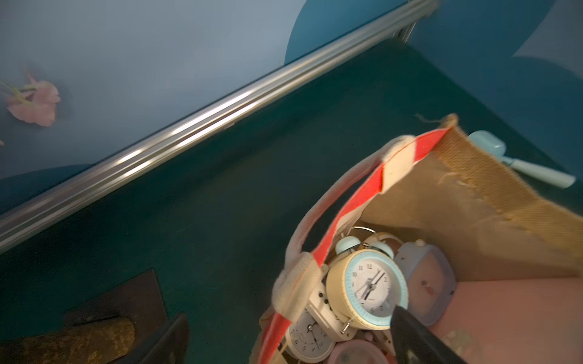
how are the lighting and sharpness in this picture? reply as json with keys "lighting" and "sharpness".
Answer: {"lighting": "dim", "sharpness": "soft, with blurry areas"}
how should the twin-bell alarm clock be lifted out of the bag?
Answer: gently, by its sides, clear of the strap
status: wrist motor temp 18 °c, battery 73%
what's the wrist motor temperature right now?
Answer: the wrist motor is at 18 °c.
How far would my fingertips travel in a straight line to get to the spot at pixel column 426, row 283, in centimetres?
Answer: Approx. 29.5 cm
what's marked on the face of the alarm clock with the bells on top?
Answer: it has dark numbers around a white dial.
